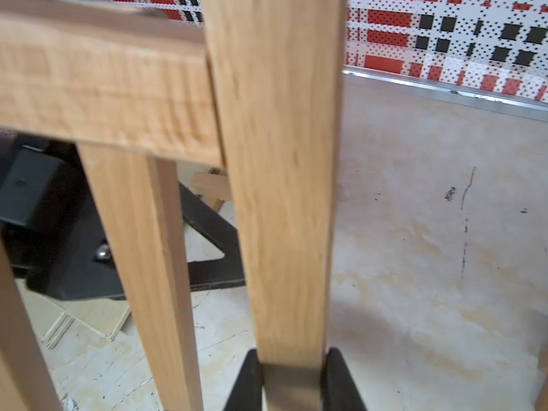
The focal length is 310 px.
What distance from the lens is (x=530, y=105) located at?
17.30 inches

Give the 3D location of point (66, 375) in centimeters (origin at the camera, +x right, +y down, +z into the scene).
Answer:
(-24.7, 18.7, 37.9)

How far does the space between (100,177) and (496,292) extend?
38.8 cm

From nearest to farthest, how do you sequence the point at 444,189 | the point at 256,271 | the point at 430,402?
the point at 256,271 < the point at 430,402 < the point at 444,189

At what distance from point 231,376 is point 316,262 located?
322 mm

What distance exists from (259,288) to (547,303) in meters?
0.378

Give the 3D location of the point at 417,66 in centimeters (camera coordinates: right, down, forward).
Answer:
(24.2, -21.9, 50.8)

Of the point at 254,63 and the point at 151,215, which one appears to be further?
the point at 151,215

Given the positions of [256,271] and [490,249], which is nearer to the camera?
[256,271]

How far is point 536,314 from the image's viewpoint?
30.9cm

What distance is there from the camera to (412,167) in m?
0.415

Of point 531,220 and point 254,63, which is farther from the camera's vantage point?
point 531,220

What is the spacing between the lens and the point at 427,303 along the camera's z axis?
0.335m

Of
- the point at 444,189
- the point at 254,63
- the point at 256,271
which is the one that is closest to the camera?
the point at 254,63

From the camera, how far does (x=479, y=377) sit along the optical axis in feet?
0.973

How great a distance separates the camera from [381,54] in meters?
0.524

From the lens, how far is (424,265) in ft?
1.161

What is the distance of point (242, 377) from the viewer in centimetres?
8.3

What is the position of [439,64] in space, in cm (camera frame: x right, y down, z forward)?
(26.9, -21.4, 48.8)

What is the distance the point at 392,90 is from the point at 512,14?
168 mm

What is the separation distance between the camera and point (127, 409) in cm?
34.8

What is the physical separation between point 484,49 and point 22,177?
555 mm

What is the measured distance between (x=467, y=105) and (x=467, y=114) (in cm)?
3.2
